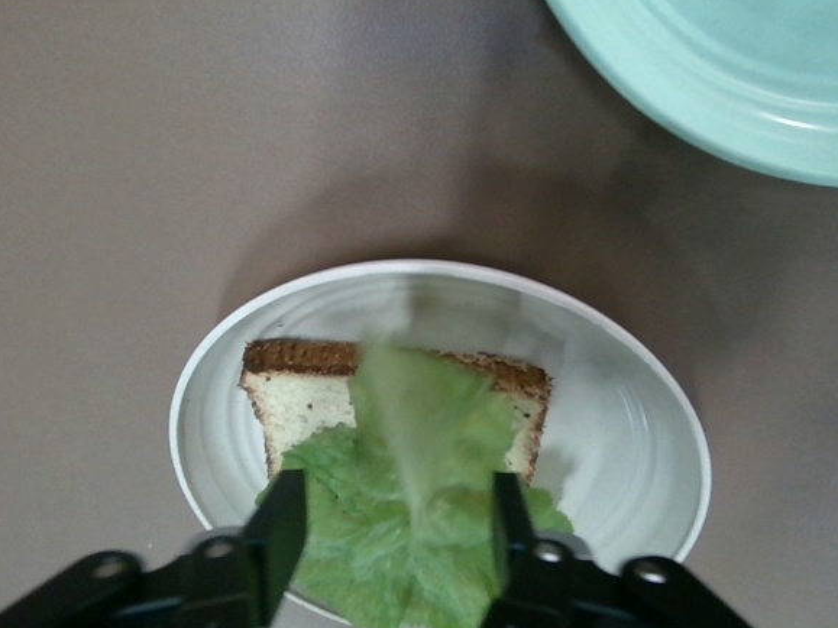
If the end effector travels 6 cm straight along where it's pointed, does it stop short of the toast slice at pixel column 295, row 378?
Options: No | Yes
No

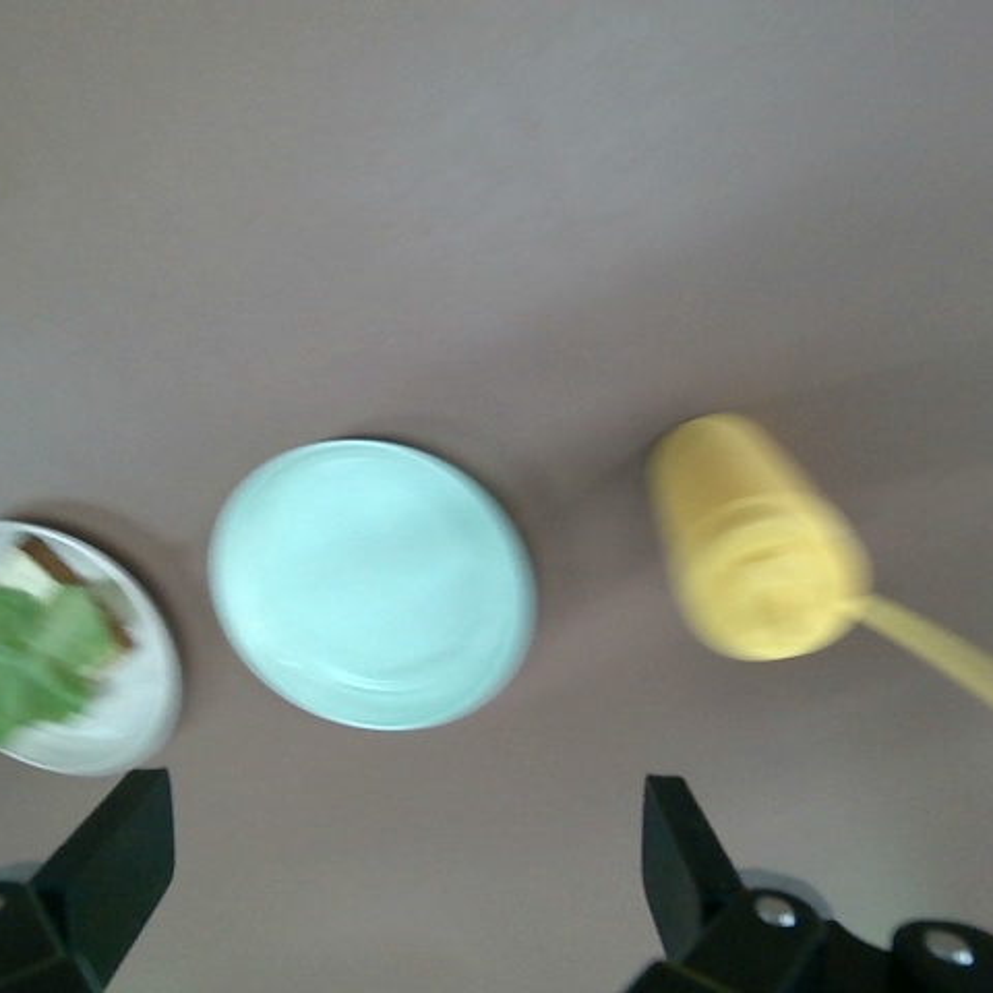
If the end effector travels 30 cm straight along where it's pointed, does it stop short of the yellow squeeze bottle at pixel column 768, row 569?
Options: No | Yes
No

